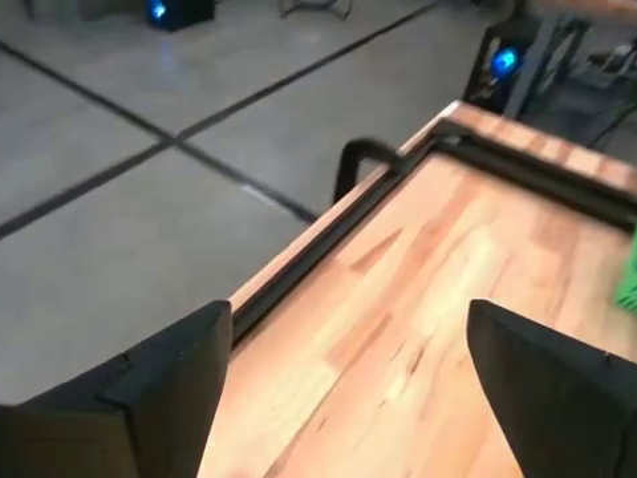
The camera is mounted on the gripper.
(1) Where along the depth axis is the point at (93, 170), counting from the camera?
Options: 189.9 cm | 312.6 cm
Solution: 189.9 cm
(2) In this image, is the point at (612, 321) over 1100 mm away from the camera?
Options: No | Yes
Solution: No
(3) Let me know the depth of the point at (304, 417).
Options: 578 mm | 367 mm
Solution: 367 mm
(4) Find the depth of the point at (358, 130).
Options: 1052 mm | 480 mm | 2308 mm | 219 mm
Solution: 2308 mm
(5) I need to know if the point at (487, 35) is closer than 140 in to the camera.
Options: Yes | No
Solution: Yes
